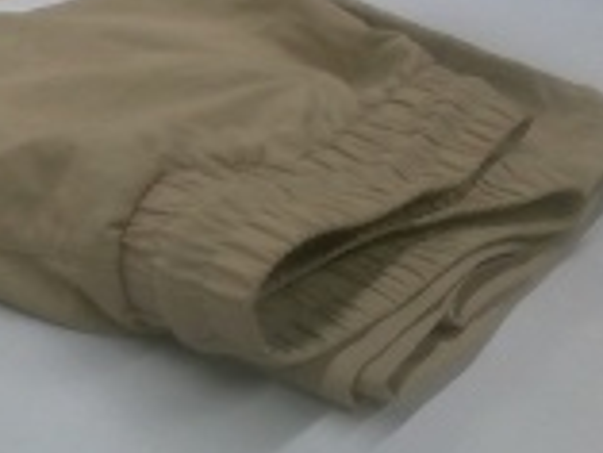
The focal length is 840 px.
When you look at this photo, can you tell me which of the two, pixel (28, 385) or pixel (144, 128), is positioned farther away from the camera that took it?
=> Pixel (144, 128)
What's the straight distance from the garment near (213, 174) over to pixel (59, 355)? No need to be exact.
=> Approx. 7 cm
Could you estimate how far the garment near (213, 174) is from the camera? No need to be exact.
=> Approx. 23 cm
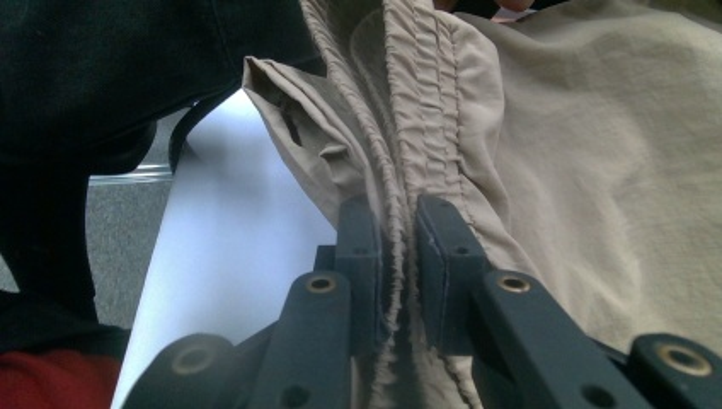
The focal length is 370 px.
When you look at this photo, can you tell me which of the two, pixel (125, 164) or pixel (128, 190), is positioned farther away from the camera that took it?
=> Pixel (128, 190)
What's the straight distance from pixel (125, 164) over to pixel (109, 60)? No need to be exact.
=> Approx. 8 cm
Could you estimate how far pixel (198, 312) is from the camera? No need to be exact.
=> Approx. 21 cm
